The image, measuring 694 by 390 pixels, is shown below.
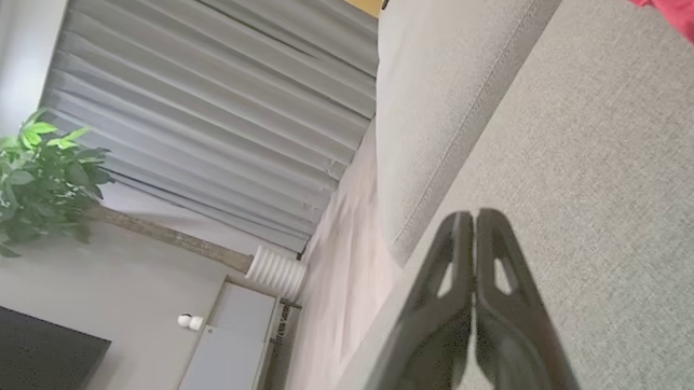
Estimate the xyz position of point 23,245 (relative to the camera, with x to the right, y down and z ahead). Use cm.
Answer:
(-183.8, 28.9, 352.6)

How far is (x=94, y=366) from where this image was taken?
9.484 feet

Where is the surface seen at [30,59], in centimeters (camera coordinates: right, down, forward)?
(-205.3, -90.2, 399.0)

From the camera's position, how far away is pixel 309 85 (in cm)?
403.6

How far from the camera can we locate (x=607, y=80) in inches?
9.85

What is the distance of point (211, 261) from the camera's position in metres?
4.00

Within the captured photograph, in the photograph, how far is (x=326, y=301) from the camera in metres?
2.83

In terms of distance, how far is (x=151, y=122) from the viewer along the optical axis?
423.7cm

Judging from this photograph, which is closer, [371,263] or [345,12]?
[371,263]

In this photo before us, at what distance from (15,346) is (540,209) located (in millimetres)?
3124

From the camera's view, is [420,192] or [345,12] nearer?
[420,192]

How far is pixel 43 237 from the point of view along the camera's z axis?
3650mm

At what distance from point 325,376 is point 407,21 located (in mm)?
1528

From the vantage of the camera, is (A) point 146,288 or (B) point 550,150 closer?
(B) point 550,150

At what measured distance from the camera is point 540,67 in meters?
0.36

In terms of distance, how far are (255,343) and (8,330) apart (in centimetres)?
113.3

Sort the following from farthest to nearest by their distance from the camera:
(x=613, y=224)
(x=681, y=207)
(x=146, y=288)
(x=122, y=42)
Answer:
(x=122, y=42) > (x=146, y=288) > (x=613, y=224) > (x=681, y=207)

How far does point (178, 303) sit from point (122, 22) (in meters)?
1.93

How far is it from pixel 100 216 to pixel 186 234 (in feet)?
1.74

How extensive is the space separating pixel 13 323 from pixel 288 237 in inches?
78.96

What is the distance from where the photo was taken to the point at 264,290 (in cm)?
351.9

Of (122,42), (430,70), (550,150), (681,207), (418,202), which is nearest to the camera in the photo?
(681,207)

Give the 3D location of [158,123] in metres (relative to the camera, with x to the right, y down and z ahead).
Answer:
(-1.337, -0.525, 4.241)
